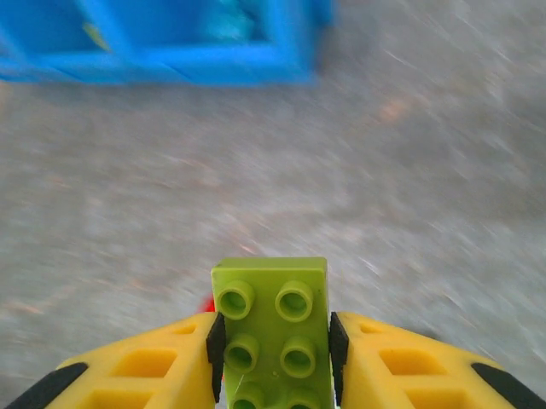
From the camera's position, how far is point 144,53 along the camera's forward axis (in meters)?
0.267

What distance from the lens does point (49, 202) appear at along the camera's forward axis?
1.270 feet

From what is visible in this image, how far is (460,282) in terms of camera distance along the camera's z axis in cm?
20.0

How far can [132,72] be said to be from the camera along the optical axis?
290 millimetres

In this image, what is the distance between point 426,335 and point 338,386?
14.5cm

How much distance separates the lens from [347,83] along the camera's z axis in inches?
9.81

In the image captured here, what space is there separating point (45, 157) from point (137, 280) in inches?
8.68

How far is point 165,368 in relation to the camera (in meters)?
0.071

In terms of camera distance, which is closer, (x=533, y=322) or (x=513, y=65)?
(x=533, y=322)

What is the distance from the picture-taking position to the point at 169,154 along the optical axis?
316 millimetres

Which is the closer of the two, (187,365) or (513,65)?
(187,365)

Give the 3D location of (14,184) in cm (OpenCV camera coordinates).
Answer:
(-33.7, -2.2, 42.5)

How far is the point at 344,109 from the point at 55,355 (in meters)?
0.378

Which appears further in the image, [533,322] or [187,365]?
[533,322]

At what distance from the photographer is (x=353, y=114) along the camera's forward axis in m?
0.244

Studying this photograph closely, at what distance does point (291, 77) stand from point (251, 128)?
0.063m

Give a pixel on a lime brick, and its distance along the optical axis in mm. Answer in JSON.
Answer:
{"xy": [271, 324], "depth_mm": 93}

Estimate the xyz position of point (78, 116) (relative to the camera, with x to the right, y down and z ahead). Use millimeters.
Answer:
(-231, -100, 387)
